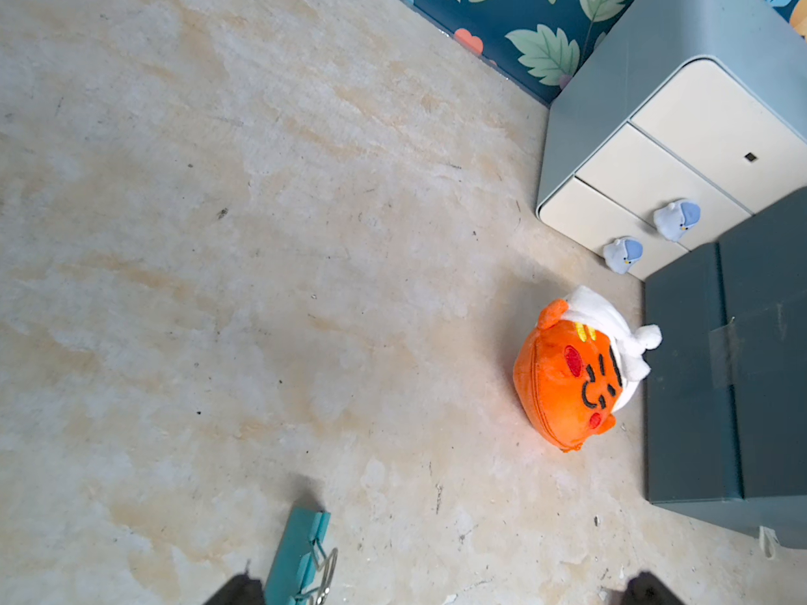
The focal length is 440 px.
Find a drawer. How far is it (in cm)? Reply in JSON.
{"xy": [634, 172], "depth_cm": 33.5}
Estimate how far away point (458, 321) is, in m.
0.325
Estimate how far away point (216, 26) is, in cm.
31.3
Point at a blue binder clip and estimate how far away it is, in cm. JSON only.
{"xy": [304, 560], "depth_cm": 21.6}
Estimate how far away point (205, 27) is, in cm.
30.9
